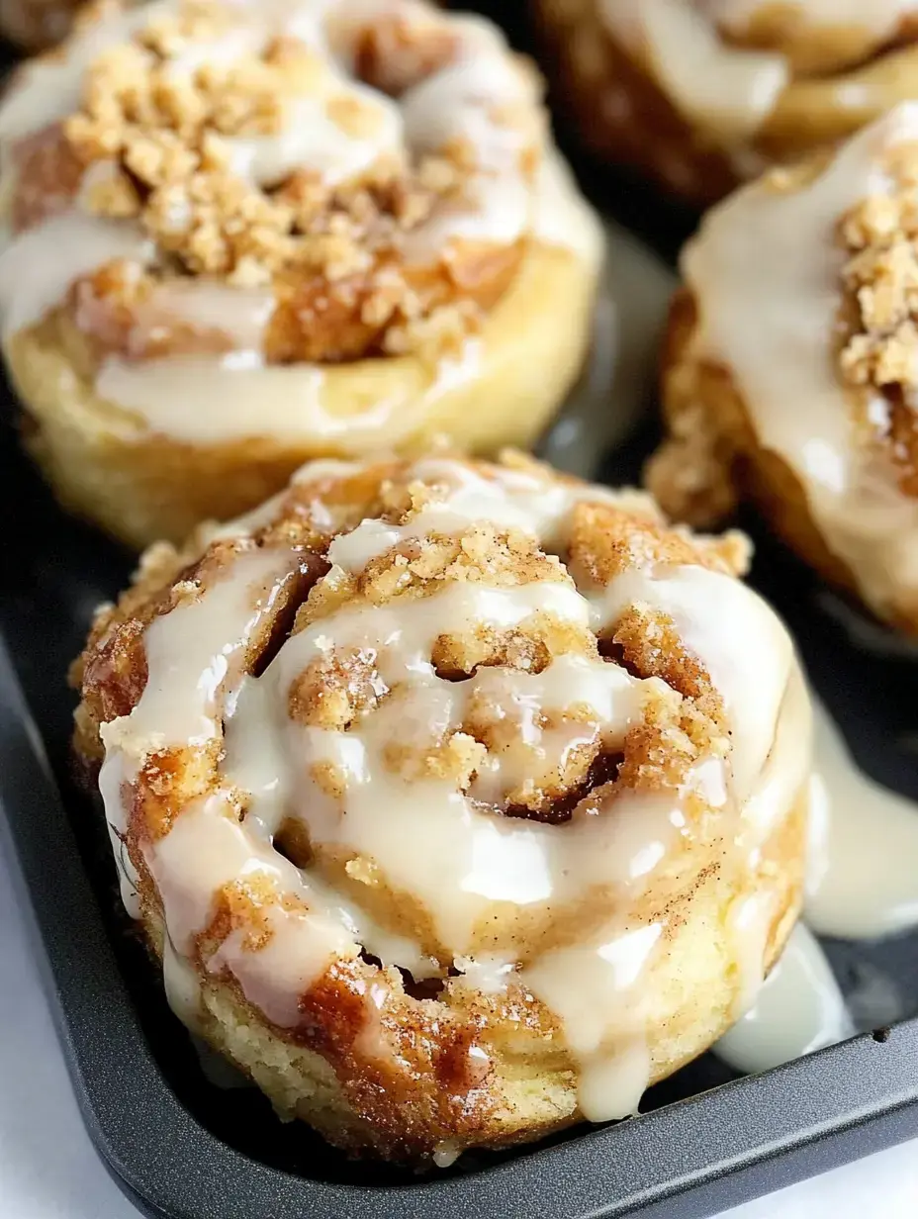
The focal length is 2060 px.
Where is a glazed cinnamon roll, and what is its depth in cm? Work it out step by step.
Position in the image: (454, 793)
Endpoints: (82, 665), (795, 914)
Apparent span = sqrt((795 - 82)^2 + (914 - 665)^2) = 755 px
Physical span ≈ 8.6 cm
Depth = focal length * physical span / apparent span = 2060 * 8.6 / 755 = 23.5 cm
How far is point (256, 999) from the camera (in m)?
0.23
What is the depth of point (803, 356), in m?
0.28
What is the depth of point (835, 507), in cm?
28.1
